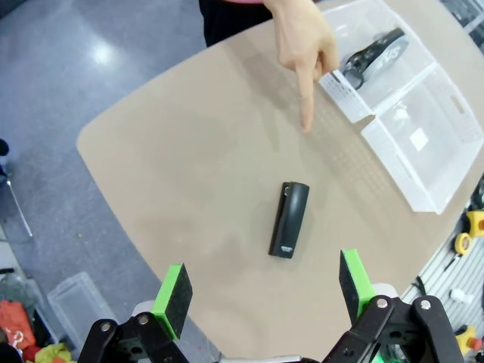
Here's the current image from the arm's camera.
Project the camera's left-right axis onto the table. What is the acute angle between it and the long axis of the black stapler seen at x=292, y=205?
about 75 deg
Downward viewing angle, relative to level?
about 77 deg
